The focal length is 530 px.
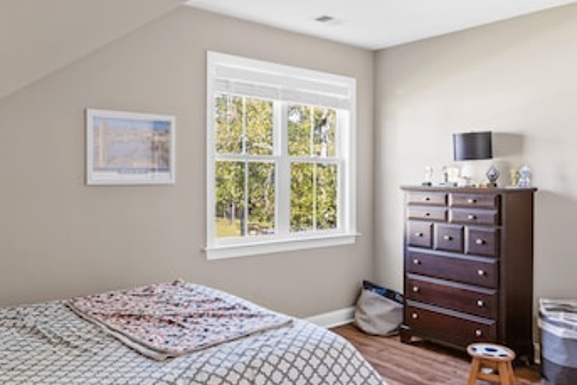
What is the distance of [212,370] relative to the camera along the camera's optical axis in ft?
6.26

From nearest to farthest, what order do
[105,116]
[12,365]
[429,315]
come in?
1. [12,365]
2. [105,116]
3. [429,315]

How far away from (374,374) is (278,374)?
480 millimetres

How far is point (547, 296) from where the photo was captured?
3.93 m

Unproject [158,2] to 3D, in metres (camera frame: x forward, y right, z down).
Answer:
(3.21, -0.80, -1.18)

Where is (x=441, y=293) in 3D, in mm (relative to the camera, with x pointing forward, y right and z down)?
(4046, 1158, 765)

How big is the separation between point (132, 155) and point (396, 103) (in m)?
2.55

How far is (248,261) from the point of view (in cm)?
419

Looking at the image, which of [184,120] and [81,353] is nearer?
[81,353]

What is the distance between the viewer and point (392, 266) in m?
4.97

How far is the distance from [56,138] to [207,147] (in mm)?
1097

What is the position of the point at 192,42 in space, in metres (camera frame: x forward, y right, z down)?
(3.81, -0.71, -1.10)

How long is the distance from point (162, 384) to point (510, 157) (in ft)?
10.9

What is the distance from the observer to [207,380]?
6.09ft

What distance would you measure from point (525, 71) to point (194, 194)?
2661mm

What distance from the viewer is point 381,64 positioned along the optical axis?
5027 mm

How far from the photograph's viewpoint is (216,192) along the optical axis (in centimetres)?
403

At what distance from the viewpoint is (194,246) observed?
12.7ft

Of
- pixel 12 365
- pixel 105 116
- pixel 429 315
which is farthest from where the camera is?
pixel 429 315

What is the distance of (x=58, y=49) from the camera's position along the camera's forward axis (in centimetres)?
280

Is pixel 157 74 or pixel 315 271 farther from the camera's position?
pixel 315 271

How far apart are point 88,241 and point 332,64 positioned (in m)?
2.62

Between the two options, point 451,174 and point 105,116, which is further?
point 451,174
